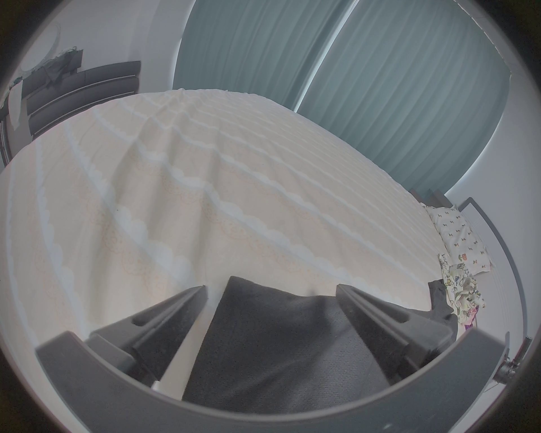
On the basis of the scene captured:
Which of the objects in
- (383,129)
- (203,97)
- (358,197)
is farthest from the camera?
(383,129)

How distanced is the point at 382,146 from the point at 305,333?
1.536 meters

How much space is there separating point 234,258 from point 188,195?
3.04 inches

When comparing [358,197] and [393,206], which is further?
[393,206]

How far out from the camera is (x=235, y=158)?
0.204 meters

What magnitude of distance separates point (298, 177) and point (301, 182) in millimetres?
14

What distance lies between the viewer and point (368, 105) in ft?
2.852

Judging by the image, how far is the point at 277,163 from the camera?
243 millimetres

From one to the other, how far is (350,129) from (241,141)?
49.42 inches

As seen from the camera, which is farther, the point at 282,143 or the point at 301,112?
the point at 301,112

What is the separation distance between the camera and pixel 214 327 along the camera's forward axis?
72mm

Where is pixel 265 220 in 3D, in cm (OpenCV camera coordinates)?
(-0.5, 0.4, 15.2)

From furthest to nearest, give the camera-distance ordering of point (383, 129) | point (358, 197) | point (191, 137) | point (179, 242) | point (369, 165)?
point (383, 129) > point (369, 165) > point (358, 197) > point (191, 137) > point (179, 242)

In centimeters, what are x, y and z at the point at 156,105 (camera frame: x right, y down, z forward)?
(-28.2, -27.7, 24.7)

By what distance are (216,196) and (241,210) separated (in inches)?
1.16

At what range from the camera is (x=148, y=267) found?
81 millimetres

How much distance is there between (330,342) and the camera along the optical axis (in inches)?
3.31

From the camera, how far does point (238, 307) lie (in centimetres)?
8.2

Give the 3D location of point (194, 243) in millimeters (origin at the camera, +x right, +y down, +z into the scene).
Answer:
(-59, 21, 106)

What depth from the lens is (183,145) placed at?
0.181 m

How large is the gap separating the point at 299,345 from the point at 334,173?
1.131 feet

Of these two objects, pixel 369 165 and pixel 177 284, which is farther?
pixel 369 165

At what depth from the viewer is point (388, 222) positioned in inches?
11.77
